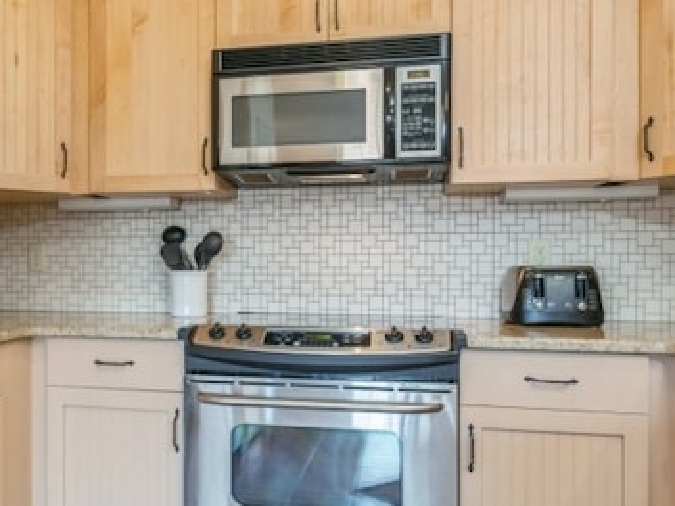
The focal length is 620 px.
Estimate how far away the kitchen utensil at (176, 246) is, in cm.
232.8
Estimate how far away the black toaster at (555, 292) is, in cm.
201.8
